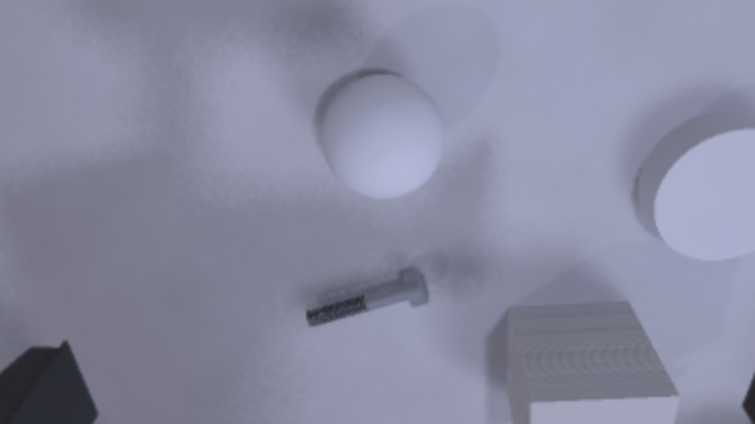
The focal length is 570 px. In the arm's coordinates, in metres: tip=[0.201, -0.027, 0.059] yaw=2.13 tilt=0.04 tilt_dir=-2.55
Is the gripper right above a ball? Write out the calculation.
Ball: pixel (383, 135)
Where the gripper would land: (412, 126)
Gap right in the image ≈ -0.009 m
Gap up in the image ≈ -0.001 m
Image right, in the arm's axes = (cos(yaw), sin(yaw)) = (cos(2.13), sin(2.13)) = (-0.531, 0.848)
Image up, in the arm's axes = (-sin(yaw), cos(yaw)) = (-0.848, -0.531)
Move = gap right × image right + gap up × image up = -0.009 × (-0.531, 0.848) + (-0.001) × (-0.848, -0.531) = (0.006, -0.007) m
New position = tip + move = (0.201, -0.027) + (0.006, -0.007) = (0.207, -0.034) m
Length of the move = √(0.006² + (-0.007)²) = 0.009 m
Lined up (within 0.02 m)? 0.009 < 0.02, so yes
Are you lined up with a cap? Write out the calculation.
Cap: pixel (722, 187)
Where the gripper would land: (412, 126)
Gap right in the image ≈ 0.114 m
Gap up in the image ≈ -0.035 m
Image right, in the arm's axes = (cos(yaw), sin(yaw)) = (cos(2.13), sin(2.13)) = (-0.531, 0.848)
Image up, in the arm's axes = (-sin(yaw), cos(yaw)) = (-0.848, -0.531)
Move = gap right × image right + gap up × image up = 0.114 × (-0.531, 0.848) + (-0.035) × (-0.848, -0.531) = (-0.031, 0.115) m
New position = tip + move = (0.201, -0.027) + (-0.031, 0.115) = (0.170, 0.088) m
Length of the move = √((-0.031)² + 0.115²) = 0.119 m
Lined up (within 0.02 m)? 0.119 ≥ 0.02, so no
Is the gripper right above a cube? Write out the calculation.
Cube: pixel (588, 400)
Where the gripper would land: (412, 126)
Gap right in the image ≈ 0.063 m
Gap up in the image ≈ -0.103 m
Image right, in the arm's axes = (cos(yaw), sin(yaw)) = (cos(2.13), sin(2.13)) = (-0.531, 0.848)
Image up, in the arm's axes = (-sin(yaw), cos(yaw)) = (-0.848, -0.531)
Move = gap right × image right + gap up × image up = 0.063 × (-0.531, 0.848) + (-0.103) × (-0.848, -0.531) = (0.054, 0.108) m
New position = tip + move = (0.201, -0.027) + (0.054, 0.108) = (0.255, 0.081) m
Length of the move = √(0.054² + 0.108²) = 0.121 m
Lined up (within 0.02 m)? 0.121 ≥ 0.02, so no
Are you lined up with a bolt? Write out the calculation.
Bolt: pixel (373, 300)
Where the gripper would land: (412, 126)
Gap right in the image ≈ -0.018 m
Gap up in the image ≈ -0.090 m
Image right, in the arm's axes = (cos(yaw), sin(yaw)) = (cos(2.13), sin(2.13)) = (-0.531, 0.848)
Image up, in the arm's axes = (-sin(yaw), cos(yaw)) = (-0.848, -0.531)
Move = gap right × image right + gap up × image up = -0.018 × (-0.531, 0.848) + (-0.090) × (-0.848, -0.531) = (0.086, 0.033) m
New position = tip + move = (0.201, -0.027) + (0.086, 0.033) = (0.287, 0.006) m
Length of the move = √(0.086² + 0.033²) = 0.092 m
Lined up (within 0.02 m)? 0.092 ≥ 0.02, so no
